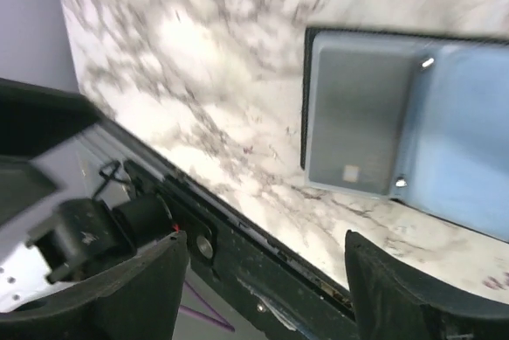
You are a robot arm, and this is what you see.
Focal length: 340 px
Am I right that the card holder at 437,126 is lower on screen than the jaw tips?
no
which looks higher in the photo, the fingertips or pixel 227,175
pixel 227,175
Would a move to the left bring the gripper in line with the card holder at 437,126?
no
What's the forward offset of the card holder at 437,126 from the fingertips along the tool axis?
7.5 cm
